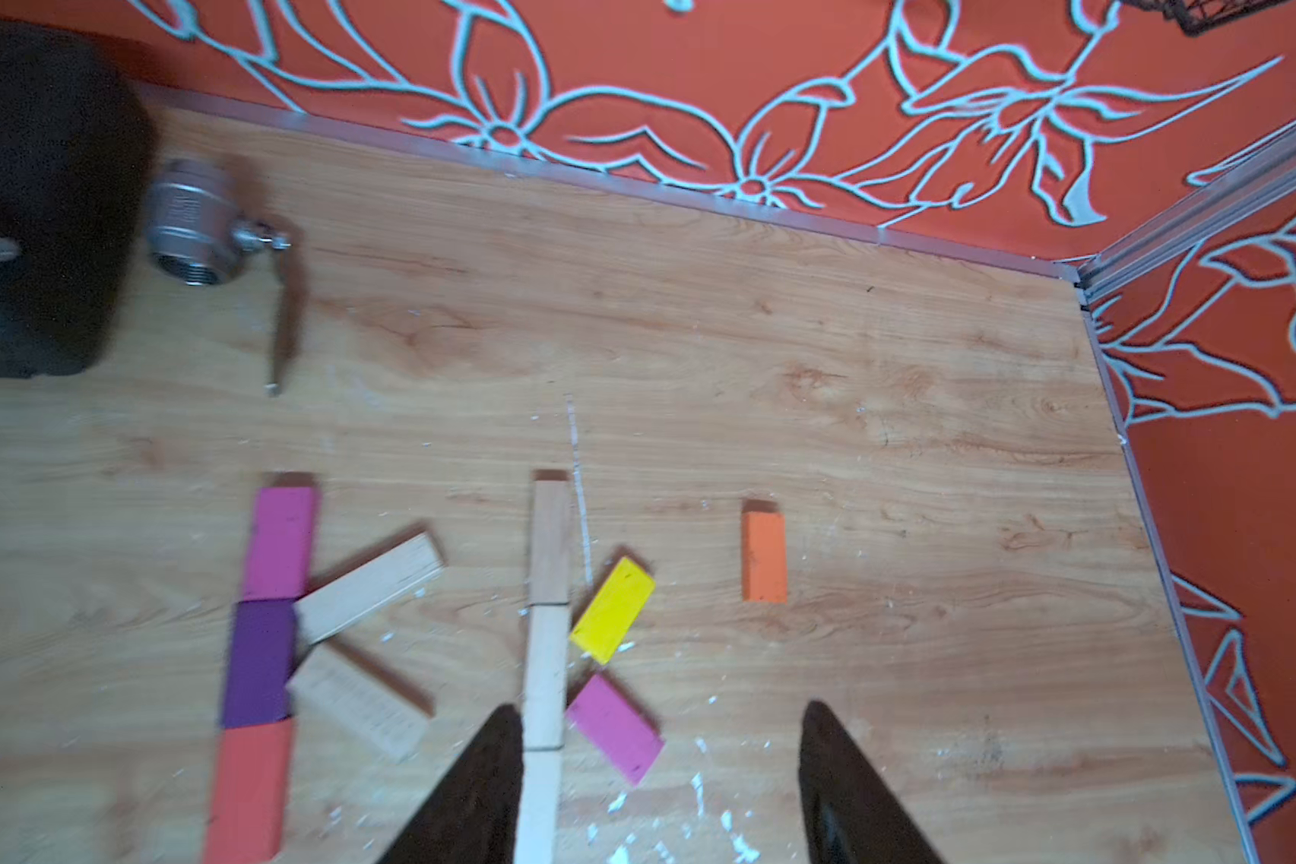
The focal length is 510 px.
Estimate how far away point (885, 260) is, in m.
0.52
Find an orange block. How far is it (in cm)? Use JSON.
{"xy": [765, 552], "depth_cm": 37.7}
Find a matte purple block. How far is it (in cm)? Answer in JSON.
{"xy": [264, 631], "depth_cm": 28.2}
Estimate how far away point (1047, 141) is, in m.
0.45
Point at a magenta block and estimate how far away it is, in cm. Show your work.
Pixel: (603, 716)
Endpoints: (579, 693), (651, 763)
Apparent size = √((651 − 579)² + (763 − 693)²) = 100 px
Actual size ≈ 6.0 cm
Distance from the camera = focal length × actual size ÷ apparent size = 510 × 6.0 ÷ 100 = 30.6 cm
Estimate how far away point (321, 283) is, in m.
0.36
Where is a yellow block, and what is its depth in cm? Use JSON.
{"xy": [598, 634], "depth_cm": 32.9}
